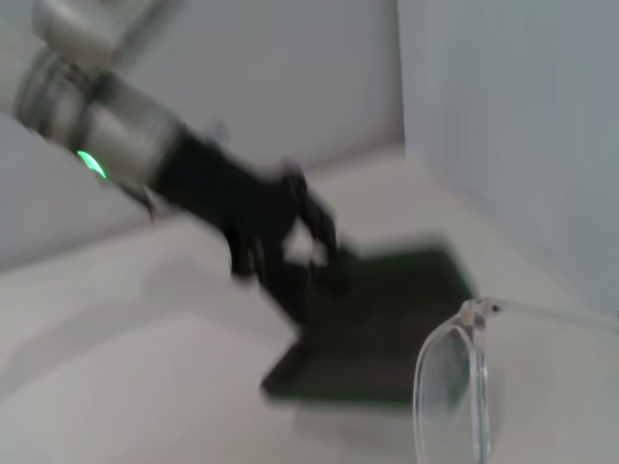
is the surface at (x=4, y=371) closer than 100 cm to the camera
Yes.
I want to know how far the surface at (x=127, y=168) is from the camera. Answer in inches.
15 in.
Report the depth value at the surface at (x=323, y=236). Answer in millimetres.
432 mm.
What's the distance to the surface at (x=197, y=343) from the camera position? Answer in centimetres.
62 cm.
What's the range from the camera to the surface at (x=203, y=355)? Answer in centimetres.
60 cm.
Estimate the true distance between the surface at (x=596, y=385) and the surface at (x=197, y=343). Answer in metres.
0.39 m.
